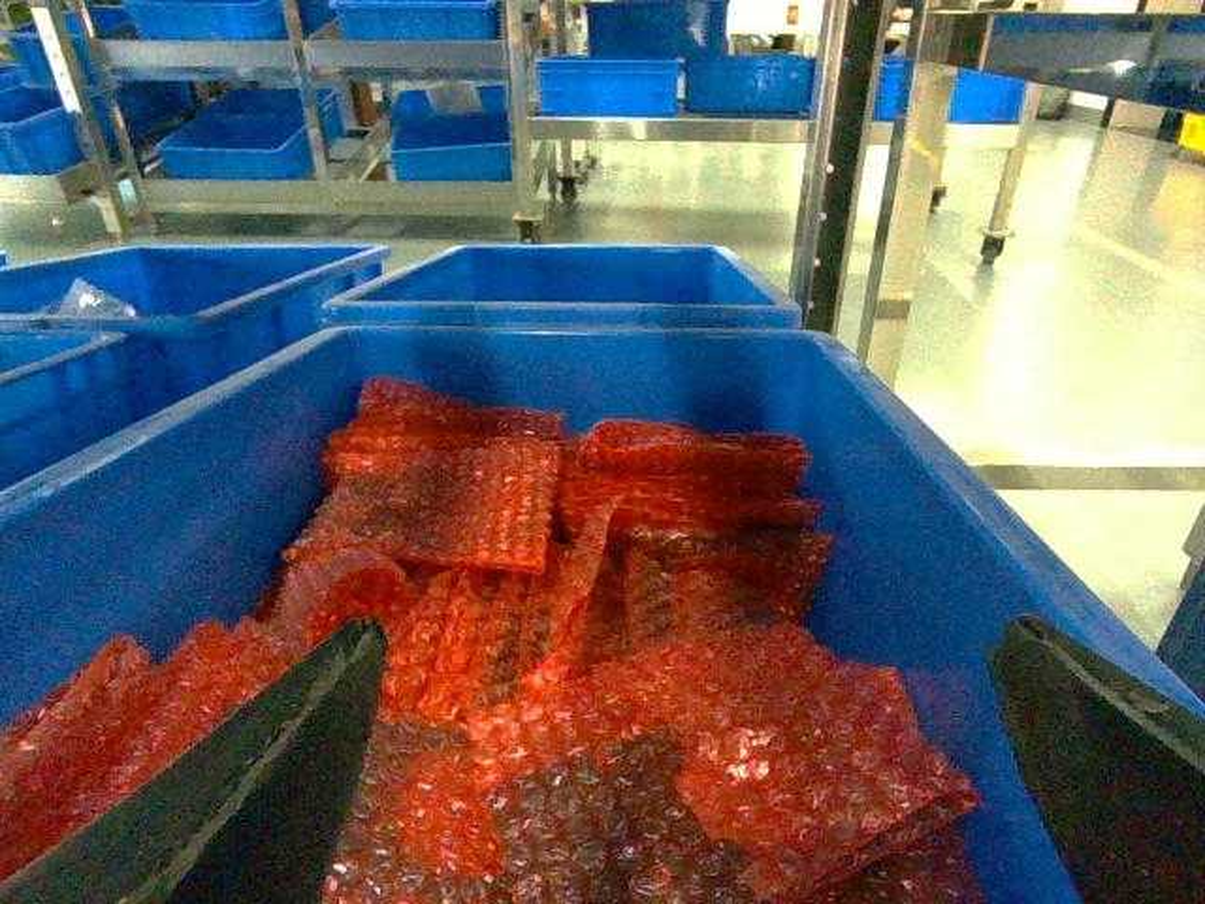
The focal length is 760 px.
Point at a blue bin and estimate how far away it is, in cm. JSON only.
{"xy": [482, 283], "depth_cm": 96.7}
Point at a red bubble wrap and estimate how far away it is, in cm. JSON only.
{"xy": [462, 507], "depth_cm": 41.1}
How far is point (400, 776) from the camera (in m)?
0.244
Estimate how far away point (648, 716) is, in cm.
25.9
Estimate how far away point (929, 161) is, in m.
0.717
